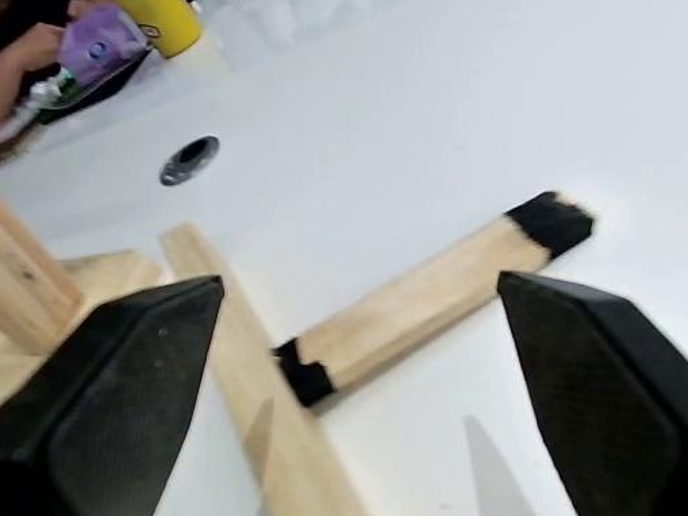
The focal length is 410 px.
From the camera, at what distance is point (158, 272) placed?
252 mm

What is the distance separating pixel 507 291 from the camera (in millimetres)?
96

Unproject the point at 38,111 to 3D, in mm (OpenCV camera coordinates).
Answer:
(-510, -244, 694)

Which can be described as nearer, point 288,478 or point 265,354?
point 288,478

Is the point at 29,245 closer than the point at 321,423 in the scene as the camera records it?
No

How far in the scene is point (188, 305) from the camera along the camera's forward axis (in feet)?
0.27

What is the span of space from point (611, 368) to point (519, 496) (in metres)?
0.08

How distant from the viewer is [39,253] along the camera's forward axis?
0.20 metres

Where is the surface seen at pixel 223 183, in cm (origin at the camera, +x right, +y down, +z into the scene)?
(-8.8, -5.5, 30.3)

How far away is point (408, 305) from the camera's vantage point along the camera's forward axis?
0.16 m

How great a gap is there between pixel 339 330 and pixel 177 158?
0.26m

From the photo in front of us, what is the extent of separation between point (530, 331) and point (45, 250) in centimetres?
21.9

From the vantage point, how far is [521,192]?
0.626ft

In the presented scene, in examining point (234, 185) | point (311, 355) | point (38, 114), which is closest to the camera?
point (311, 355)

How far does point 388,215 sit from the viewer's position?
216 mm

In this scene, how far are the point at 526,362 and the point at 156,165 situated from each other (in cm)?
36.5

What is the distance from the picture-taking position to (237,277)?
23.1 cm

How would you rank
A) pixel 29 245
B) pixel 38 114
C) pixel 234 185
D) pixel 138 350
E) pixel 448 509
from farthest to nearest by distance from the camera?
1. pixel 38 114
2. pixel 234 185
3. pixel 29 245
4. pixel 448 509
5. pixel 138 350

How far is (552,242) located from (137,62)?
0.70m

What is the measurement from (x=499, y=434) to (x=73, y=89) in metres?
0.81

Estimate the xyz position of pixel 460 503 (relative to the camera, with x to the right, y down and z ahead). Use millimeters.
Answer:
(36, 76, 125)

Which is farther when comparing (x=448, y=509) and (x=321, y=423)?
(x=321, y=423)

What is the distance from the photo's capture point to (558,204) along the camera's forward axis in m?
0.17
